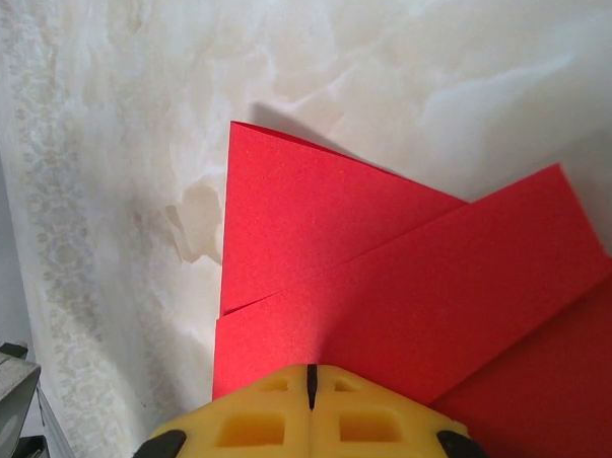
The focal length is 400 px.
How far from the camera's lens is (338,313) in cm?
8.3

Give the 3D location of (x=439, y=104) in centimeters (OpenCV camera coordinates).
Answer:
(2.1, -2.0, 6.4)

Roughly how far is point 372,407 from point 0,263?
2.165 ft

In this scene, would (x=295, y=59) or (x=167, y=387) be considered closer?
(x=295, y=59)

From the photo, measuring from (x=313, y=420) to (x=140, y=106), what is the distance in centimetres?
13.4

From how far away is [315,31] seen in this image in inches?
3.20

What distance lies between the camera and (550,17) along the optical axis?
51 mm

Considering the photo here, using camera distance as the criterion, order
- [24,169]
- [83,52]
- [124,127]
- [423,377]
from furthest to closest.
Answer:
[24,169], [83,52], [124,127], [423,377]

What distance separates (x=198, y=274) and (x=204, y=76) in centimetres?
6.3

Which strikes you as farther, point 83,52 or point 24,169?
point 24,169

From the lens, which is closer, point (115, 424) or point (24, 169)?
point (115, 424)

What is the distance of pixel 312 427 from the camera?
0.064m

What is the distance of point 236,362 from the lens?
4.51 inches

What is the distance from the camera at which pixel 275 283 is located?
3.83 inches

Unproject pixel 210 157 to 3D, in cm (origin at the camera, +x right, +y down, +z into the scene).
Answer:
(-2.8, -2.1, 11.9)

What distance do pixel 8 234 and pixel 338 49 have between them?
64.7cm

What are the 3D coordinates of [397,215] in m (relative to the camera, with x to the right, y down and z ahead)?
(0.016, -0.002, 0.070)

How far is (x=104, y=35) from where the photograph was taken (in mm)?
171

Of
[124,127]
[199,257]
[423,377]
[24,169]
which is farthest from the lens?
[24,169]

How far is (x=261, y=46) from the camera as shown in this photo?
0.095m

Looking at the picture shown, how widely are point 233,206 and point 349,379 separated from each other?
5.3 cm

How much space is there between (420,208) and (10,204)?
582 millimetres

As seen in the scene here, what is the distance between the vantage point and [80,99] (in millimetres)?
211
